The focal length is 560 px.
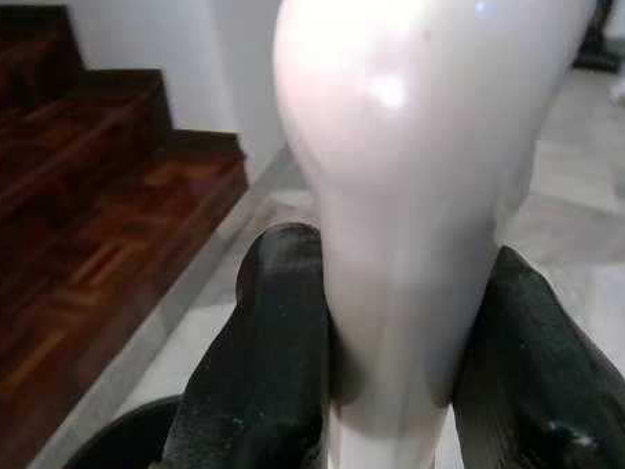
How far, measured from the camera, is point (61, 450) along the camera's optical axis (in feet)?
3.11

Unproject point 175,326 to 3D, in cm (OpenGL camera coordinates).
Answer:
(-29.1, -19.8, -122.9)

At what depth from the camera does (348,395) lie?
3.25 inches

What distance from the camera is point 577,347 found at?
0.204 feet

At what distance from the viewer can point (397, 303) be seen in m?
0.07

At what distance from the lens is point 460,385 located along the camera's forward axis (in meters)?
0.08

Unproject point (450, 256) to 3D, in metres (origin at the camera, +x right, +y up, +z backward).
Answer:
(0.015, -0.002, -0.060)

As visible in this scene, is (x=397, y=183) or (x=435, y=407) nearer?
(x=397, y=183)

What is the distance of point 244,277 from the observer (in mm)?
82

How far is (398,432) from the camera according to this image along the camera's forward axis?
0.09 m

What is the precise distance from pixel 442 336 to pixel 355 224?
21 mm

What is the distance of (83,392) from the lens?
3.227ft

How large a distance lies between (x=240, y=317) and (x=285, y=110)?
2.7 cm

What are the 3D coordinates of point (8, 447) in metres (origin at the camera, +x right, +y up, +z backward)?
(-0.449, -0.316, -0.869)

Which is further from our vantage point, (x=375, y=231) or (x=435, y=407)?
(x=435, y=407)

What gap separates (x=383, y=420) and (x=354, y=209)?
0.04 meters

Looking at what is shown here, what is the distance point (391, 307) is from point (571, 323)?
0.89 inches

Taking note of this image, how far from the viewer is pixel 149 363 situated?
1152 mm

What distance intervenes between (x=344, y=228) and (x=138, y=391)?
1132 millimetres
